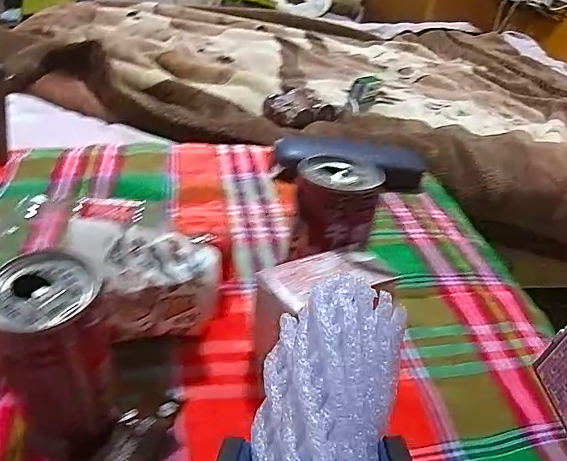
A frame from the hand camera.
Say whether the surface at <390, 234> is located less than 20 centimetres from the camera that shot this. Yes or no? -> no
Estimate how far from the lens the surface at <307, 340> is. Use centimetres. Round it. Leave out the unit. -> 13
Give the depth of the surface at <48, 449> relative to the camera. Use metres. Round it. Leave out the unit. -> 0.19
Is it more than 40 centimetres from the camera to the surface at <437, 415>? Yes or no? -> no
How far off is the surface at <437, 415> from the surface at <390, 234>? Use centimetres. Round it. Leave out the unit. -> 18
